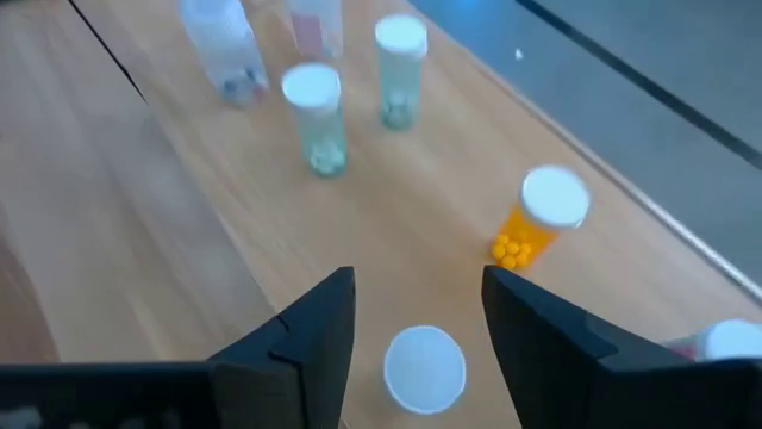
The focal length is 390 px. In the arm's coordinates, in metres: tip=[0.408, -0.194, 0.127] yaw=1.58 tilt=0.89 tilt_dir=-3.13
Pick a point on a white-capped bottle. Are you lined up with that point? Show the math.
White-capped bottle: pixel (425, 366)
Where the gripper would land if it went straight down: (411, 345)
Gap right in the image ≈ 0.001 m
Gap up in the image ≈ -0.019 m
Image right, in the arm's axes = (cos(yaw), sin(yaw)) = (cos(1.58), sin(1.58)) = (-0.009, 1.000)
Image up, in the arm's axes = (-sin(yaw), cos(yaw)) = (-1.000, -0.009)
Move = gap right × image right + gap up × image up = 0.001 × (-0.009, 1.000) + (-0.019) × (-1.000, -0.009) = (0.019, 0.001) m
Goal = tip + move = (0.408, -0.194) + (0.019, 0.001) = (0.427, -0.193) m
Length of the move = √(0.019² + 0.001²) = 0.019 m
Lined up (within 0.02 m)? 0.019 < 0.02, so yes
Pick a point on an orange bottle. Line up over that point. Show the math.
Orange bottle: pixel (537, 221)
Where the gripper would land if it went straight down: (411, 345)
Gap right in the image ≈ 0.047 m
Gap up in the image ≈ 0.035 m
Image right, in the arm's axes = (cos(yaw), sin(yaw)) = (cos(1.58), sin(1.58)) = (-0.009, 1.000)
Image up, in the arm's axes = (-sin(yaw), cos(yaw)) = (-1.000, -0.009)
Move = gap right × image right + gap up × image up = 0.047 × (-0.009, 1.000) + 0.035 × (-1.000, -0.009) = (-0.035, 0.047) m
Goal = tip + move = (0.408, -0.194) + (-0.035, 0.047) = (0.373, -0.147) m
Length of the move = √((-0.035)² + 0.047²) = 0.059 m
Already lined up (within 0.02 m)? 0.059 ≥ 0.02, so no
